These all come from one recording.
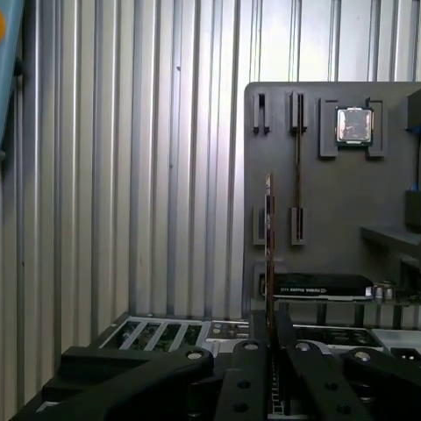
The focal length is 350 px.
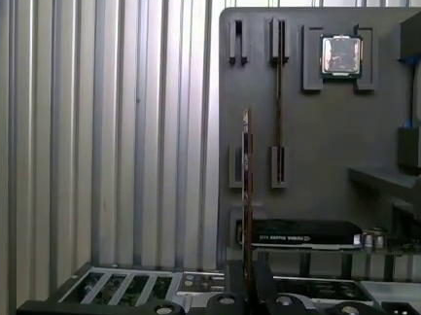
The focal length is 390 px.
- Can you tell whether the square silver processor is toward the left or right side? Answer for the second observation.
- Right
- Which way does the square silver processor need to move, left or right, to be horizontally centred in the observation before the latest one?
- Left
